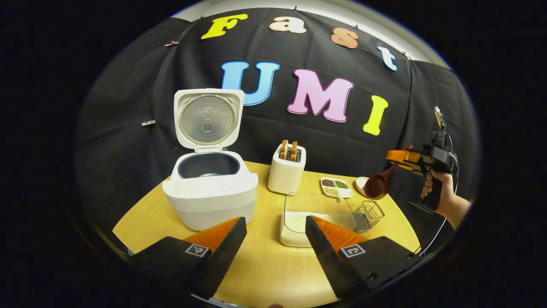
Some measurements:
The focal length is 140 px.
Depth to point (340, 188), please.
Approximately 58.6 cm.
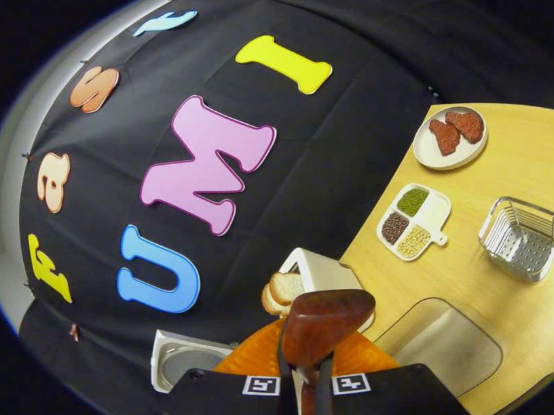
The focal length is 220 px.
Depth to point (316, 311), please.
Approximately 7.1 cm.
